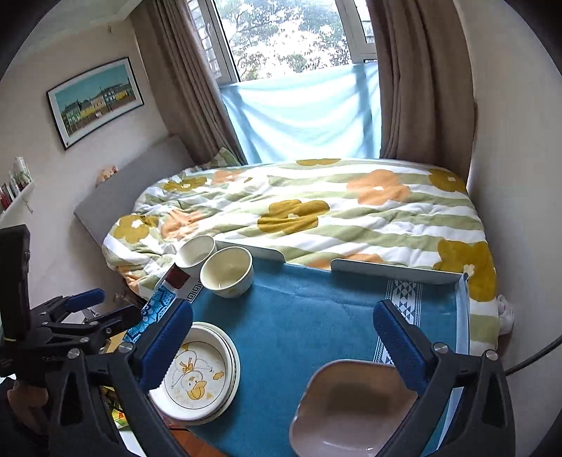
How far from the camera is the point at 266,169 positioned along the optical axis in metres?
1.152

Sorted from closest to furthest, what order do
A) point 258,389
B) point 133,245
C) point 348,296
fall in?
point 258,389, point 348,296, point 133,245

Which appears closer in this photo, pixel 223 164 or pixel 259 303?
pixel 259 303

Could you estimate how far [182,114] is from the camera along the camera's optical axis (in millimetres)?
1418

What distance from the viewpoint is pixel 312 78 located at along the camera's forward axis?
1.054m

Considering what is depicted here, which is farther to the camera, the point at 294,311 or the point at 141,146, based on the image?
the point at 141,146

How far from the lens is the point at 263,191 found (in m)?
1.029

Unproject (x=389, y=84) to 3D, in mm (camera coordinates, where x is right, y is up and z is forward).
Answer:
(553, 800, 797)

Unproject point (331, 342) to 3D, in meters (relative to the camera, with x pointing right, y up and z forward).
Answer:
(0.073, -0.152, 0.290)

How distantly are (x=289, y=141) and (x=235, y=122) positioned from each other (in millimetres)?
465

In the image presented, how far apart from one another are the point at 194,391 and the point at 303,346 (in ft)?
0.618

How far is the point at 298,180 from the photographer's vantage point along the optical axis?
3.309ft

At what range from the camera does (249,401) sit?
24.6 cm

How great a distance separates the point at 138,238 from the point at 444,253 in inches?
49.10

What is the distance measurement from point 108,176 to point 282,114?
122.9cm

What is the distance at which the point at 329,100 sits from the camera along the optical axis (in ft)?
3.620

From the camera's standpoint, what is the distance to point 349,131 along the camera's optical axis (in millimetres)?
1180
